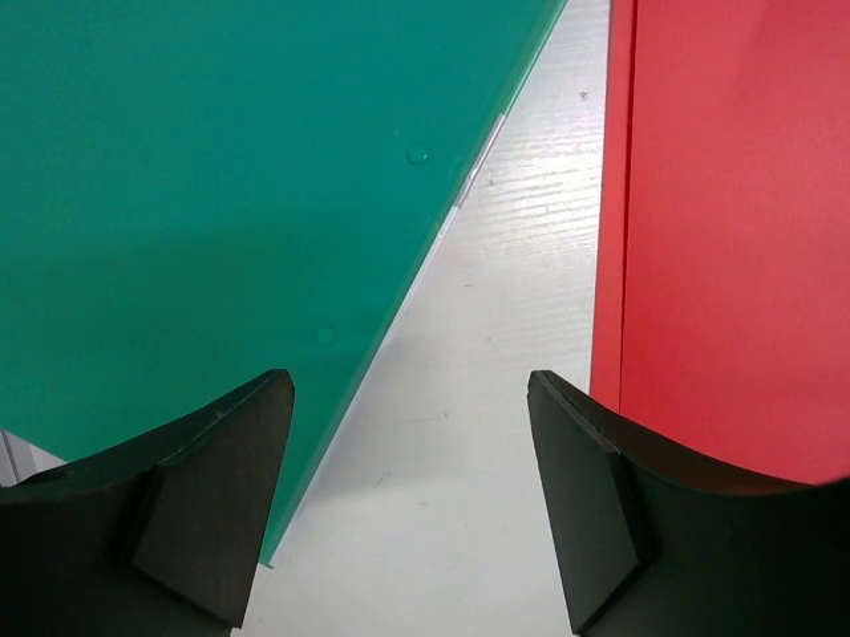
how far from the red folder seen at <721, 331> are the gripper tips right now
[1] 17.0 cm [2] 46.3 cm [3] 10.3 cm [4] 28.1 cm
1
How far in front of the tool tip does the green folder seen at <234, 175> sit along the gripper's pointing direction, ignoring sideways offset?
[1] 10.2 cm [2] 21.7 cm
1
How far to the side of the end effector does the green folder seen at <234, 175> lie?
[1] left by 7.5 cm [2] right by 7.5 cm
1
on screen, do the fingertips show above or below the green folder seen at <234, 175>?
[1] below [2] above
1
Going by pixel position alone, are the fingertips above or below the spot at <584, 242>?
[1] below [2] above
1
